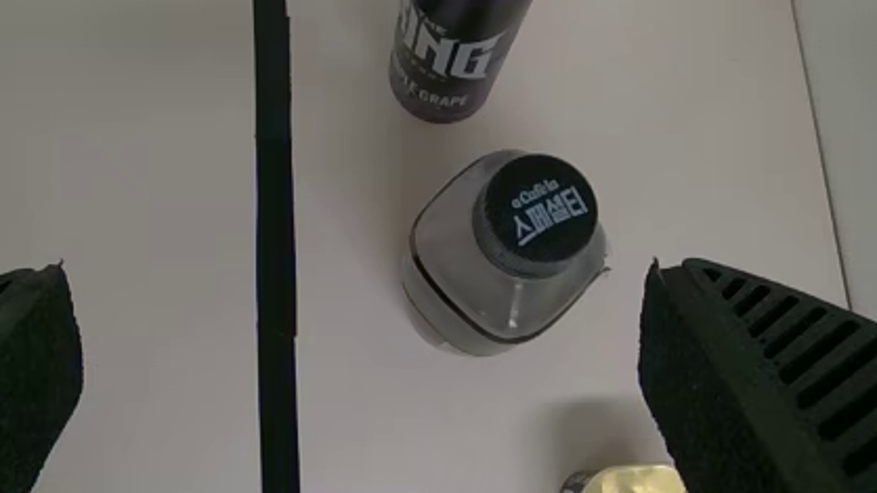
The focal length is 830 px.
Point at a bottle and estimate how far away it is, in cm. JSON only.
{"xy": [508, 244], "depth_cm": 26.9}
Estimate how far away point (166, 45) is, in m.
0.448
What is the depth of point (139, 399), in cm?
40.0
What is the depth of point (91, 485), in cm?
38.8
